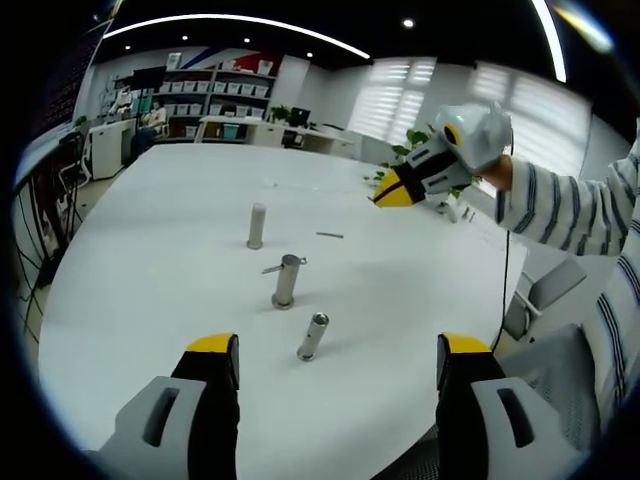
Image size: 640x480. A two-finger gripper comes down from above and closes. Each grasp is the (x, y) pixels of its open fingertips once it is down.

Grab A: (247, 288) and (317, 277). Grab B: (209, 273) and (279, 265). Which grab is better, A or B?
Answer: A

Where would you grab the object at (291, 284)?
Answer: [[257, 290], [308, 275]]

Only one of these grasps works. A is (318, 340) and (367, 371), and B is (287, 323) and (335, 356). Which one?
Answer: B

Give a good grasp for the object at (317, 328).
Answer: [[282, 341], [340, 336]]

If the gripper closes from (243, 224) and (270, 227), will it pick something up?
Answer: Yes

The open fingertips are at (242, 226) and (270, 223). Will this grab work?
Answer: Yes

